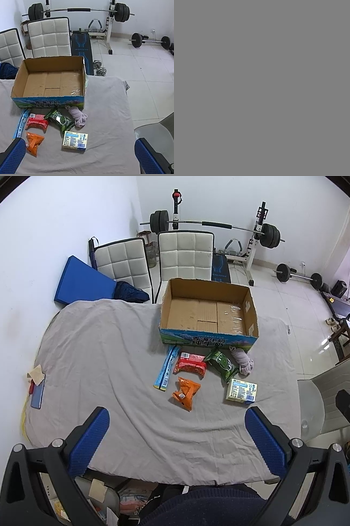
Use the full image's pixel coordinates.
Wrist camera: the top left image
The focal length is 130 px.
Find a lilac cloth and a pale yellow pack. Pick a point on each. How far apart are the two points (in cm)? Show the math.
Lilac cloth: at (79, 116), depth ≈ 66.4 cm
Pale yellow pack: at (75, 140), depth ≈ 60.5 cm
Offset across the image ≈ 11.1 cm
Depth offset = 66.4 - 60.5 = 5.9 cm
Distance = √(offset across the image² + depth offset²) = √(11.1² + 5.9²) = 12.6 cm
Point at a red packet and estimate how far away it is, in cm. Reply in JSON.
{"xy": [36, 123], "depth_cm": 64.9}
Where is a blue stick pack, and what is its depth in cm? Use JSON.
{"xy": [21, 124], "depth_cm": 64.6}
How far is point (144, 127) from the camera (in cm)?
100.6
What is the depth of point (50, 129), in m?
0.645
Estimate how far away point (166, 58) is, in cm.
225.2
